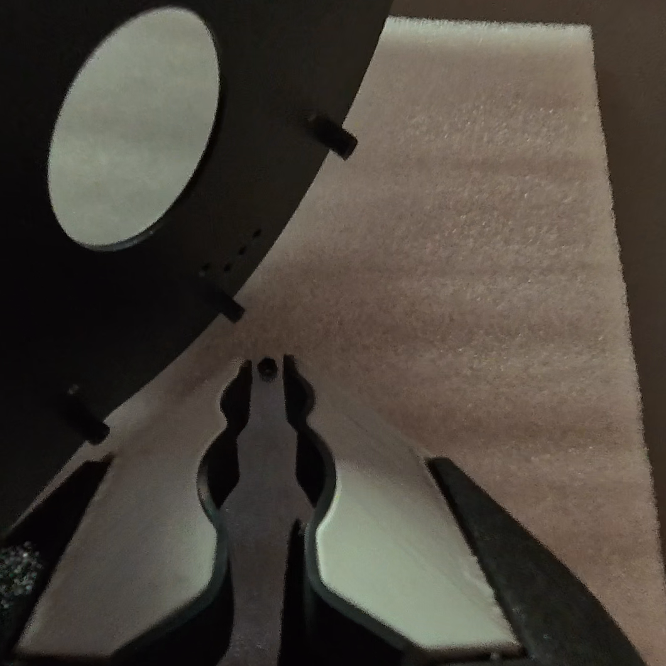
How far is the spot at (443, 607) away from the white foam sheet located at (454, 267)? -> ~12.9 centimetres.
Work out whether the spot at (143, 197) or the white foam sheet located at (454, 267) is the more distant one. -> The white foam sheet located at (454, 267).
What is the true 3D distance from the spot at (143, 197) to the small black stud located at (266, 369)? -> ~7.4 centimetres.
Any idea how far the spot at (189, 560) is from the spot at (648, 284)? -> ~17.9 centimetres.
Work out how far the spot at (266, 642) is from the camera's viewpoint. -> ~13.2 centimetres.
